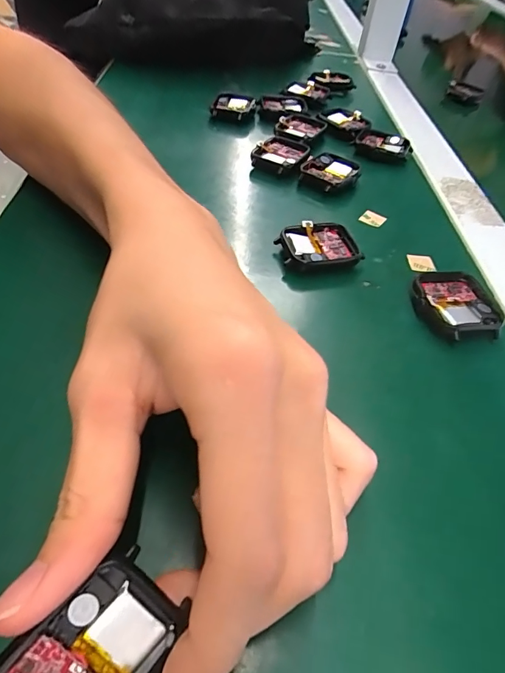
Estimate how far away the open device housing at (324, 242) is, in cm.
25.2
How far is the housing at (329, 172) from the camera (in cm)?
31.7
